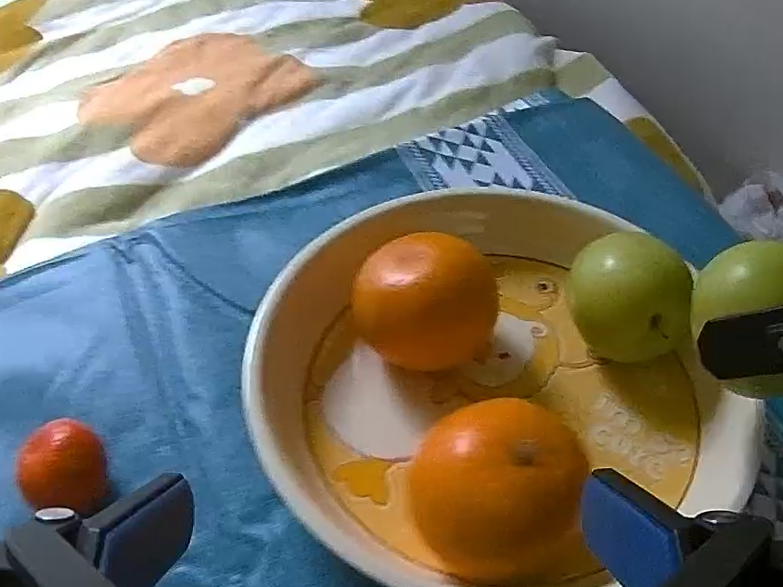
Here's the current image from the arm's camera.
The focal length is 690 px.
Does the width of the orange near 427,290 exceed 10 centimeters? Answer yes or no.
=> no
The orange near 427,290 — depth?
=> 25.9 centimeters
